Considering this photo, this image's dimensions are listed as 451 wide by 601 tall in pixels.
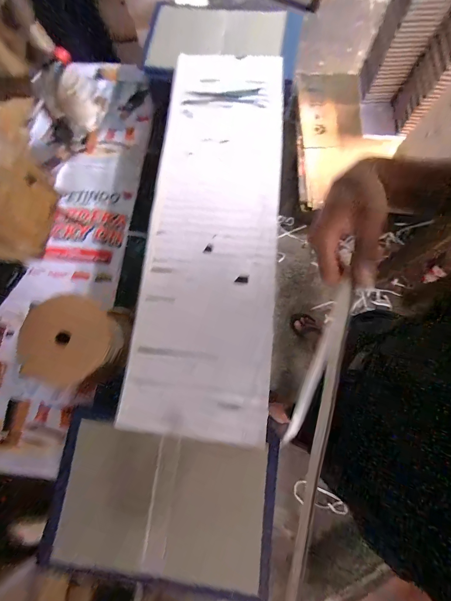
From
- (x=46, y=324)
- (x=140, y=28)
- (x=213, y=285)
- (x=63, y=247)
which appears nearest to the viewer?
(x=213, y=285)

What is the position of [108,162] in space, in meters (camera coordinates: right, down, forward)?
(-0.279, -0.328, 0.666)

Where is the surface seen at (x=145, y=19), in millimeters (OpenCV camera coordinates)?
(-383, -1338, 1330)

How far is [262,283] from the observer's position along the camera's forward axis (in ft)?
1.401

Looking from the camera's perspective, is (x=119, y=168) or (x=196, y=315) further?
(x=119, y=168)

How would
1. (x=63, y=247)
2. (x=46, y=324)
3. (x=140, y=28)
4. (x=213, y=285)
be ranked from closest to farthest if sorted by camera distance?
(x=213, y=285), (x=46, y=324), (x=63, y=247), (x=140, y=28)

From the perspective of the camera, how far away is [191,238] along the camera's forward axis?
446 mm

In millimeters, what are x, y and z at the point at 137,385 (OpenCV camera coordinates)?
(-124, 119, 392)

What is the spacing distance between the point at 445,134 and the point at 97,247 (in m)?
1.349

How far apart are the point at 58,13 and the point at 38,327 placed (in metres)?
1.745

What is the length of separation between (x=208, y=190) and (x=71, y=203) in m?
0.399

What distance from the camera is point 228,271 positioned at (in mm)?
432

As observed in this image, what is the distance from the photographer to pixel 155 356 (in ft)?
1.320

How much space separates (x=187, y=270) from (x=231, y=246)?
3.14 inches

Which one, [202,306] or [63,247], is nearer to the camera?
[202,306]

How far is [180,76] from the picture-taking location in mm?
542

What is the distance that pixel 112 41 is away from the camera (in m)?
1.472

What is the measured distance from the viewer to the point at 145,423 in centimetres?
37.6

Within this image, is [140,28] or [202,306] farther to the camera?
[140,28]

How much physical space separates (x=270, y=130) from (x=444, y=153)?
43.31 inches

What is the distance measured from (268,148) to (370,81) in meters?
1.343

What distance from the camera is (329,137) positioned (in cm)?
145.1

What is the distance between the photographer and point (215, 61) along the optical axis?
53.6 cm
